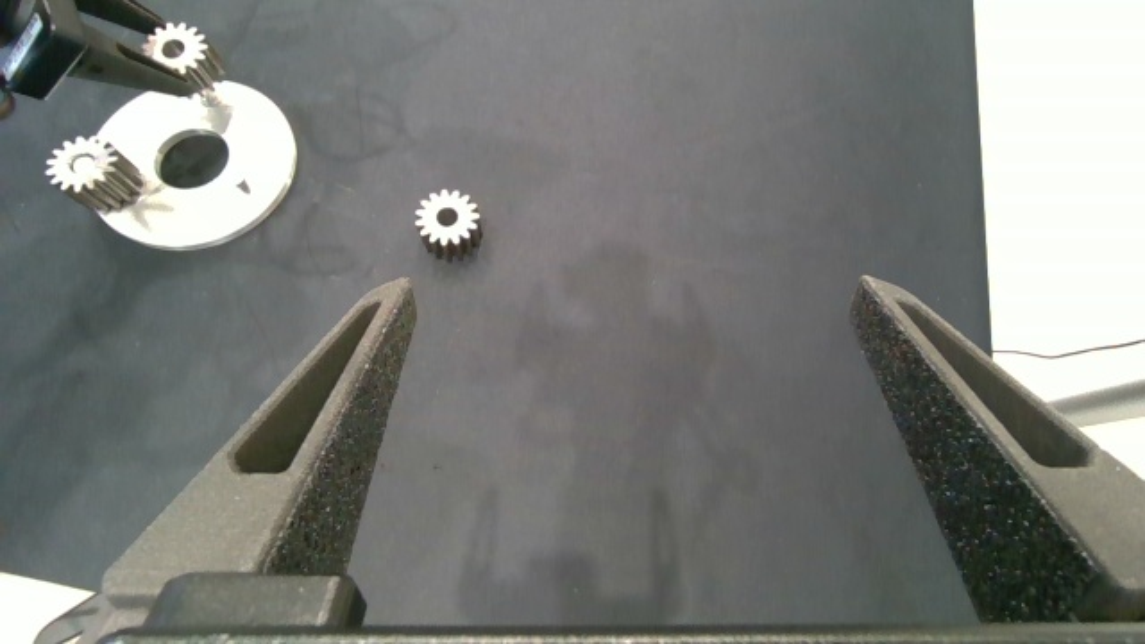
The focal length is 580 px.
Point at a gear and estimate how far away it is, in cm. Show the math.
Position in the image: (448, 213)
Edge pixels: (439, 193), (459, 256)
Apparent span = sqrt((459 - 439)**2 + (256 - 193)**2) = 66 px
Real span ~ 4.5 cm
Distance from the camera = focal length * real span / apparent span = 580 * 4.5 / 66 = 39.5 cm
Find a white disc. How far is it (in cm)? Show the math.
Position in the image: (181, 217)
Edge pixels: (136, 166), (296, 166)
Apparent span = 296 - 136 = 160 px
Real span ~ 10.9 cm
Distance from the camera = focal length * real span / apparent span = 580 * 10.9 / 160 = 39.5 cm
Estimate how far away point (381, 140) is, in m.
0.43
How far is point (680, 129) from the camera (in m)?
0.45
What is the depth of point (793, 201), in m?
0.44
